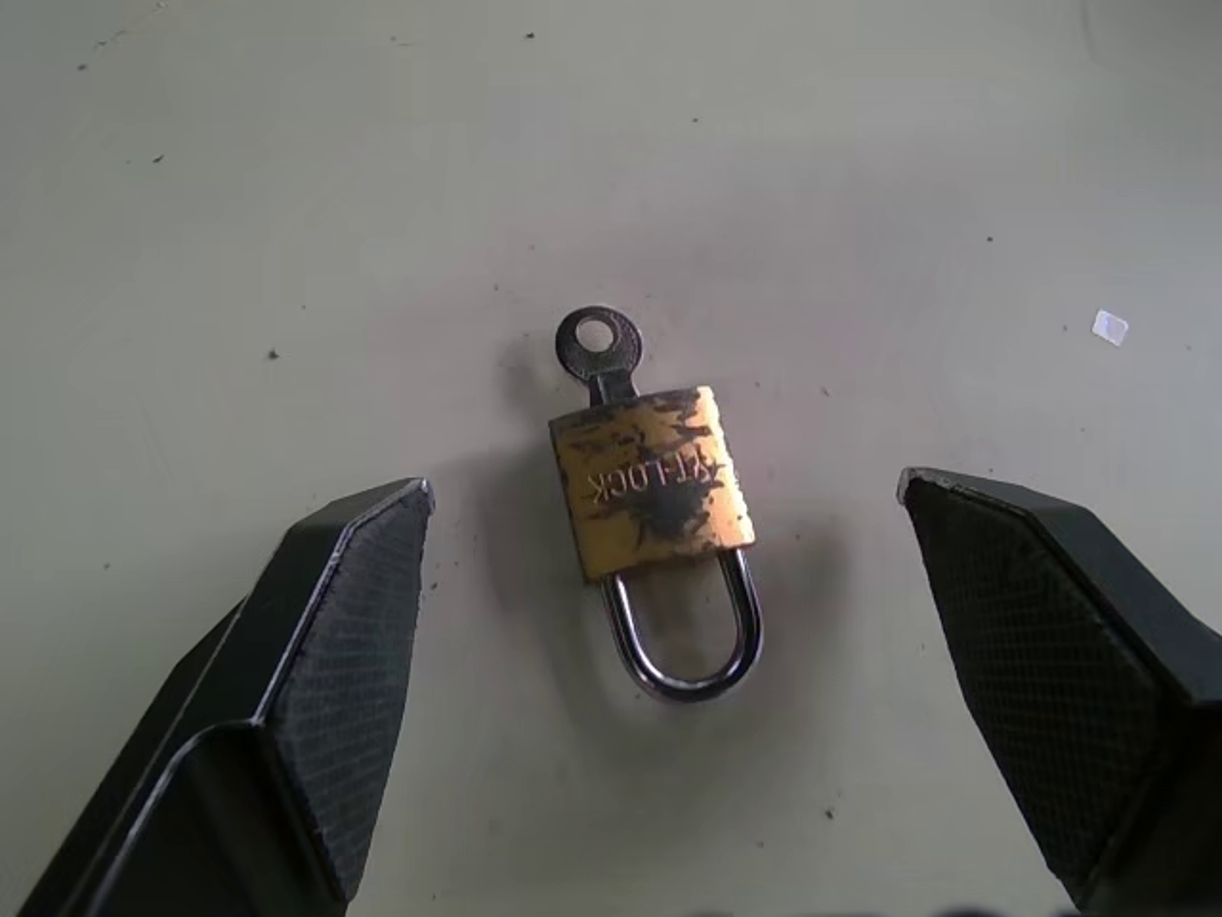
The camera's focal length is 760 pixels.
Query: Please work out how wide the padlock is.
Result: Roughly 0.02 metres
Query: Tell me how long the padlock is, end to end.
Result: Roughly 0.06 metres
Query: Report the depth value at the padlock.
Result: Roughly 0.10 metres
